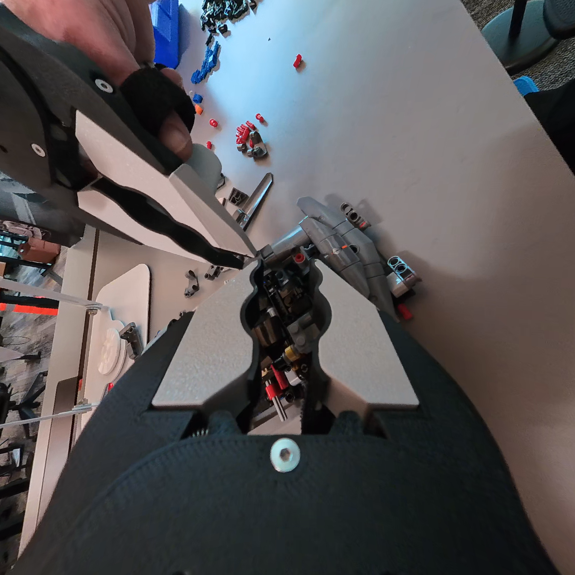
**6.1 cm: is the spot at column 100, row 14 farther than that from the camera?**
yes

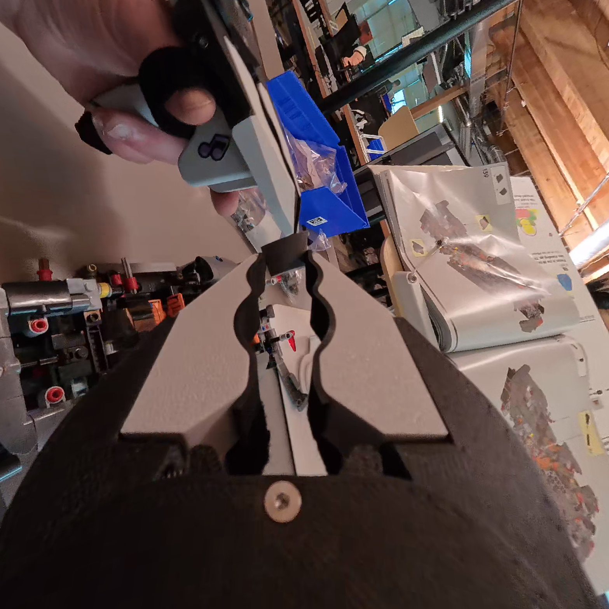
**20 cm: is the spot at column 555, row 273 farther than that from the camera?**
yes

